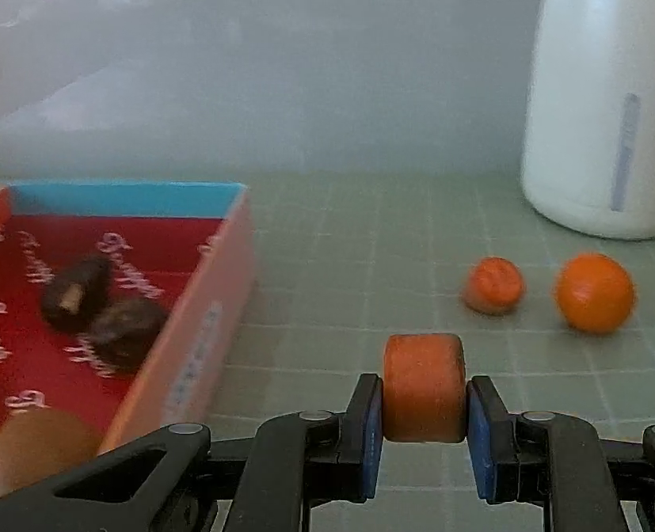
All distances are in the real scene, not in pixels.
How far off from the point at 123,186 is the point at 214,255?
0.358 ft

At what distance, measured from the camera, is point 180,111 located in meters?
0.503

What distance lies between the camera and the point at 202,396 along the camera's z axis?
0.795 feet

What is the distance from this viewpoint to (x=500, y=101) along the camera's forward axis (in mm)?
455

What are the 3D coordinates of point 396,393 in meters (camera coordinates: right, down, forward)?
(0.015, 0.029, 0.132)

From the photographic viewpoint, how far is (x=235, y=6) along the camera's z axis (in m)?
0.453

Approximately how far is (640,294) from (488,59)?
0.234 metres

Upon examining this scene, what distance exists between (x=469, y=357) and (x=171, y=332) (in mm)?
142

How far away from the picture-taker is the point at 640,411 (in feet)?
0.752

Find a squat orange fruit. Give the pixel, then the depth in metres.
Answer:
(424,386), 0.130 metres

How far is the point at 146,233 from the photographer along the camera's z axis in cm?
33.9

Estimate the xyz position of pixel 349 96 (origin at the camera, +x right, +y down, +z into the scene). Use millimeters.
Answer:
(16, -139, 475)

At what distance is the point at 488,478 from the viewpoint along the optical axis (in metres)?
0.097

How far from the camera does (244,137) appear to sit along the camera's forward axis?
50.6 centimetres

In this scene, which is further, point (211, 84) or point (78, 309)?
point (211, 84)

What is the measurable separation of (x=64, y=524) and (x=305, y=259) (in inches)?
11.79

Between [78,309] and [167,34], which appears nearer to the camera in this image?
[78,309]

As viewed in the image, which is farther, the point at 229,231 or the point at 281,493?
the point at 229,231
